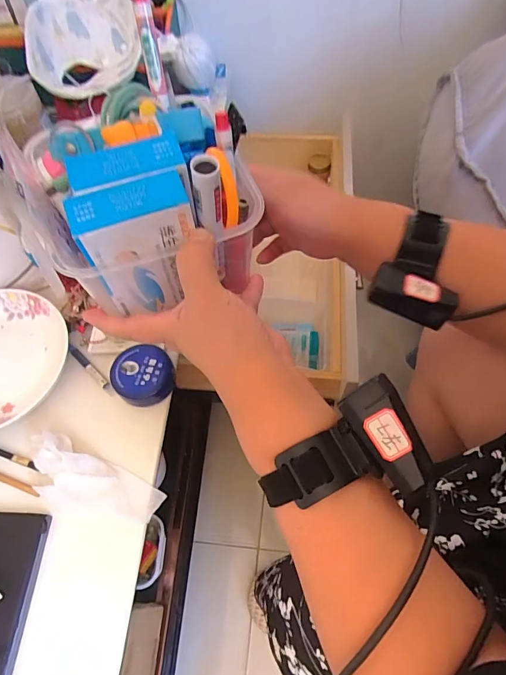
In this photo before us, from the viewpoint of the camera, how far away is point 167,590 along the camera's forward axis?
0.57 metres

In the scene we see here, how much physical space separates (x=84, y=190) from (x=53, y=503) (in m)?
0.30

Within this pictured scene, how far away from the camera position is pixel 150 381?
1.439 feet

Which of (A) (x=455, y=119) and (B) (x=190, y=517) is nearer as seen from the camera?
(A) (x=455, y=119)

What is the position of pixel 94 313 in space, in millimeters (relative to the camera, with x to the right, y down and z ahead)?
(-125, -17, 331)

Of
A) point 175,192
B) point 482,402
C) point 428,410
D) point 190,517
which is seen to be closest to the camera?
point 175,192

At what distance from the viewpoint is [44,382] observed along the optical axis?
462 millimetres

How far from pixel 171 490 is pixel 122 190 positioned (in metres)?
0.49

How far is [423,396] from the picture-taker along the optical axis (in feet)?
1.57

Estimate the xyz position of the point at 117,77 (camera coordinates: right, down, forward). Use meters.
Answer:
(-0.198, -0.377, 0.659)

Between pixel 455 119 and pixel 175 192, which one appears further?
pixel 455 119

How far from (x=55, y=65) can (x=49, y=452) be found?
599 mm

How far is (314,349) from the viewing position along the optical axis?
24.99 inches

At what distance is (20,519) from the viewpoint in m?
0.39

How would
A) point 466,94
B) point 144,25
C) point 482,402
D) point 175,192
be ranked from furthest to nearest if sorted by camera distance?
point 466,94 > point 482,402 > point 144,25 > point 175,192

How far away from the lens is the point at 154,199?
0.26 metres

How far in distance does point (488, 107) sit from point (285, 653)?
62.0 centimetres

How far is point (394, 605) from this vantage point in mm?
205

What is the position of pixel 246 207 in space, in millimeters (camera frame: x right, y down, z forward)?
(-4, -92, 309)

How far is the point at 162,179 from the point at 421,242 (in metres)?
0.21

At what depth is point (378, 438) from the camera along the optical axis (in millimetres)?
236

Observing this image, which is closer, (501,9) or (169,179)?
(169,179)

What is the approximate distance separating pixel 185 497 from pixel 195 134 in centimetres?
52.4
